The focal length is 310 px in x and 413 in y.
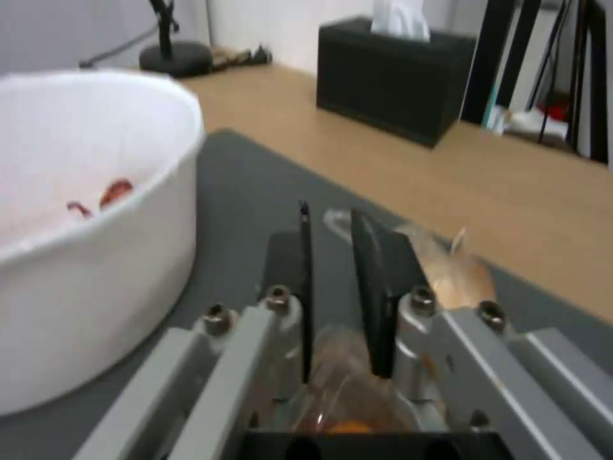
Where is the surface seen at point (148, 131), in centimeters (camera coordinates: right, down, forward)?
(-15.2, -7.0, 29.3)

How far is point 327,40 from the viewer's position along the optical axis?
0.46 meters

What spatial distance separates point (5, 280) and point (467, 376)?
170mm

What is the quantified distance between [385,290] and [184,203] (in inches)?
6.33

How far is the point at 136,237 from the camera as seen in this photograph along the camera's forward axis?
169 millimetres

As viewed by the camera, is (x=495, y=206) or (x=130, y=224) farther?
(x=495, y=206)

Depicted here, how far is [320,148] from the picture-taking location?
0.42m

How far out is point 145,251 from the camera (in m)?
0.18

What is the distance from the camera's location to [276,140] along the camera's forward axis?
441 mm

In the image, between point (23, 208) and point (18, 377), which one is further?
point (23, 208)

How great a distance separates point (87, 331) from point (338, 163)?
0.30m

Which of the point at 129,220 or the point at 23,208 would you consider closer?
the point at 129,220

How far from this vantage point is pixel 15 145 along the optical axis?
26.9 cm

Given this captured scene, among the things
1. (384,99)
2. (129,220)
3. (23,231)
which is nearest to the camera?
(129,220)

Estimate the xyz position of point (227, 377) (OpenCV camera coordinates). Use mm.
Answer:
(-16, 22, 62)

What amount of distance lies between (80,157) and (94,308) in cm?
18.9

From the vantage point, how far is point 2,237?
10.23 inches

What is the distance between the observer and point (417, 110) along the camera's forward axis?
0.42 meters

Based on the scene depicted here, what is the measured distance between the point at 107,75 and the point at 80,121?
0.04 m

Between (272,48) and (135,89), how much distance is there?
1.574 ft

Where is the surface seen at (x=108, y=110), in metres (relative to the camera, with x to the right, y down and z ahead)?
(-0.190, -0.085, 0.293)

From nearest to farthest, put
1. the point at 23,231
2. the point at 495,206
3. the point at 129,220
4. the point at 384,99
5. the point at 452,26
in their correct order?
the point at 129,220 < the point at 23,231 < the point at 495,206 < the point at 384,99 < the point at 452,26

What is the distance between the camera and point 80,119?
29.0 cm
